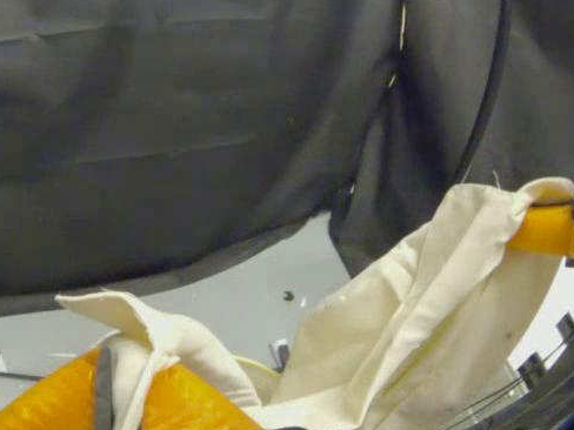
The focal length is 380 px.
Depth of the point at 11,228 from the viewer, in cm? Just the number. 74.8
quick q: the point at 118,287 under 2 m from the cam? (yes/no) yes
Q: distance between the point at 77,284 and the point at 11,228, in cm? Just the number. 34.8
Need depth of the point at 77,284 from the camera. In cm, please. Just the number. 102.2
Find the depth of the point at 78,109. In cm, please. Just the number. 62.7
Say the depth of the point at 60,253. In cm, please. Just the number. 88.7
